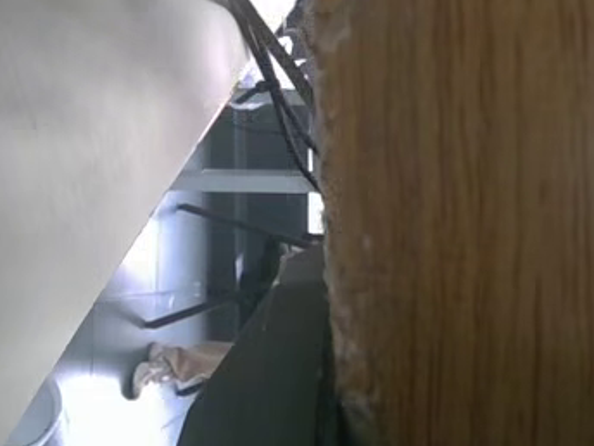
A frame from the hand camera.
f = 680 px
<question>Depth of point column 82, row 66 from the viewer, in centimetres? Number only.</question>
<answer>22.7</answer>
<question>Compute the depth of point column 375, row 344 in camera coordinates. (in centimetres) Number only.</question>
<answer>6.0</answer>
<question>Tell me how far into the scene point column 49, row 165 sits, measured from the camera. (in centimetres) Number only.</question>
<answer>21.4</answer>
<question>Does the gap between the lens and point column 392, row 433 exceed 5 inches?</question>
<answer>nope</answer>
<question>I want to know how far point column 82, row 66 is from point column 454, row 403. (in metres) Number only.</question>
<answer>0.198</answer>
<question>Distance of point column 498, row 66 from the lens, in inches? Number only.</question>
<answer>2.2</answer>
